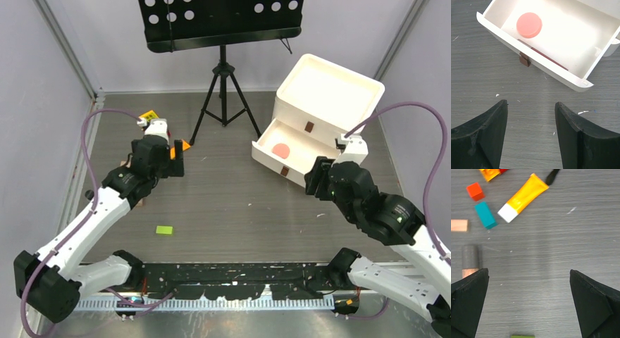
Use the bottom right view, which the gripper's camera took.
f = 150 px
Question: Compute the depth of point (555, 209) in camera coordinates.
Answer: ~0.335m

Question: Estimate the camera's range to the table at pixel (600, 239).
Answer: ~0.333m

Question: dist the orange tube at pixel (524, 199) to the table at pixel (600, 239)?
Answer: ~0.184m

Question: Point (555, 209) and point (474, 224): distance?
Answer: ~0.180m

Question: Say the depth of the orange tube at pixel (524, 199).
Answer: ~0.316m

